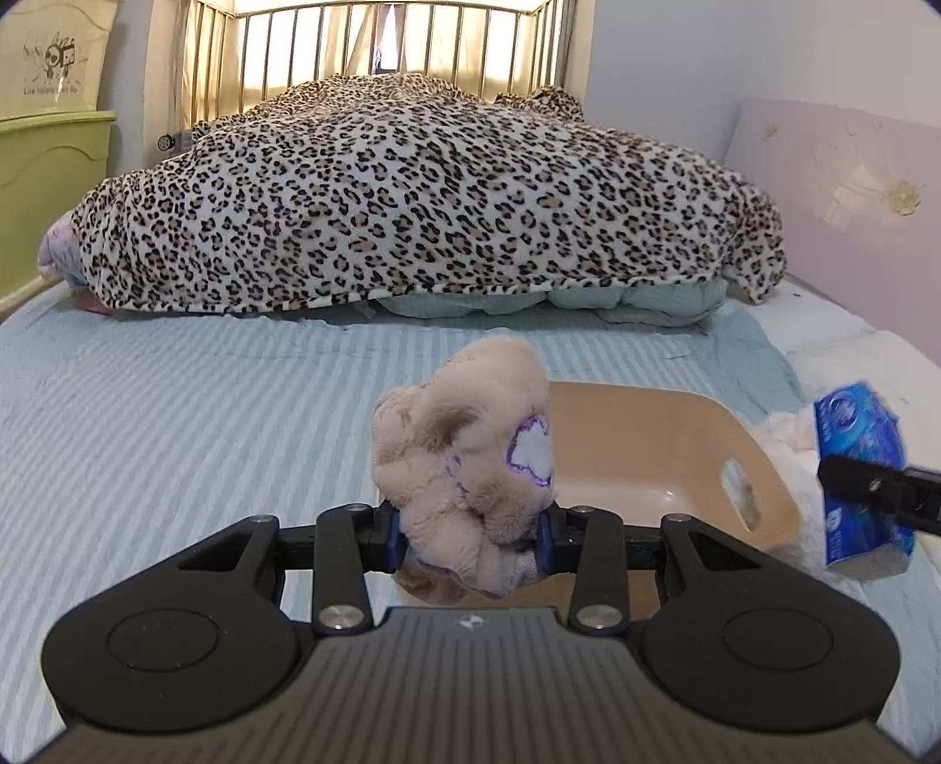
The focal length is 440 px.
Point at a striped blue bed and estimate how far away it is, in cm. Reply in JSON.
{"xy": [177, 441], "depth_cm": 40.4}
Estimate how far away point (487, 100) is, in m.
1.62
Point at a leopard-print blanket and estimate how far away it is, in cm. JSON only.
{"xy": [412, 206], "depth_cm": 61.9}
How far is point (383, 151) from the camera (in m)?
0.61
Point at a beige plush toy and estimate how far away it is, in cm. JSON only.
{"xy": [465, 459], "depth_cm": 11.3}
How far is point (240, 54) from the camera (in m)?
1.34
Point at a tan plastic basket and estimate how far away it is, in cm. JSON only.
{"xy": [665, 471], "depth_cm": 41.4}
